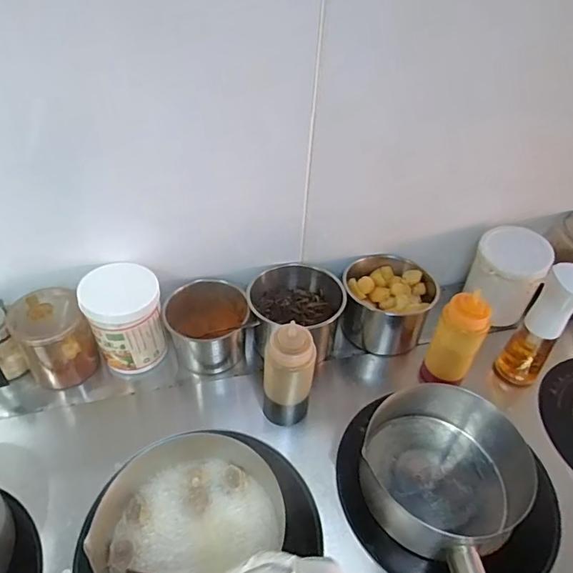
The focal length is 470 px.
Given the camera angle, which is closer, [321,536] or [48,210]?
[321,536]

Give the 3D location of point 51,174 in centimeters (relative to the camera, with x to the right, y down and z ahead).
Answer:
(-56.3, -26.8, 112.3)

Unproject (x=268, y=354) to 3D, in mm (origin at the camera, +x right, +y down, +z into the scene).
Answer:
(-23, 90, 620)

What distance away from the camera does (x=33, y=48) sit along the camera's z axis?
0.980 metres

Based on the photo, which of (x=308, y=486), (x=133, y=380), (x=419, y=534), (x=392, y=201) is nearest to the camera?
(x=419, y=534)

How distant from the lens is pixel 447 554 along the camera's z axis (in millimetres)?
541

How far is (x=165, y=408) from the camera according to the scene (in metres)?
0.838

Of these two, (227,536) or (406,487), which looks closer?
(227,536)

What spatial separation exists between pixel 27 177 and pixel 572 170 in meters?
1.438

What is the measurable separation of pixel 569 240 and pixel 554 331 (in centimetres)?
26.0

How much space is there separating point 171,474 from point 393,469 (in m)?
0.306

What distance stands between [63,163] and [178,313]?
22.49 inches

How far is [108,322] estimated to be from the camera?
0.674 meters

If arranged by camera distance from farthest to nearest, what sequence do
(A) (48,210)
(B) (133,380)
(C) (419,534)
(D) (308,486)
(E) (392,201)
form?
(A) (48,210)
(E) (392,201)
(B) (133,380)
(D) (308,486)
(C) (419,534)

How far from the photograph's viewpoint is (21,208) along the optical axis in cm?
108.6

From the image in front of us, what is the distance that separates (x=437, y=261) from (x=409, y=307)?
0.236 meters

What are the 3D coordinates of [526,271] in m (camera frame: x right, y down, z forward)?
(0.410, -0.026, 0.800)

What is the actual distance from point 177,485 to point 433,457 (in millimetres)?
360

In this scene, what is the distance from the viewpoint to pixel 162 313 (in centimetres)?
73.9

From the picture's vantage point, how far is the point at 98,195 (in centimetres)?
113.7

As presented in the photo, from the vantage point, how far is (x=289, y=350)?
605mm

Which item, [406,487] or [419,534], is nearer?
[419,534]

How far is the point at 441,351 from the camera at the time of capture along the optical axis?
2.435 feet
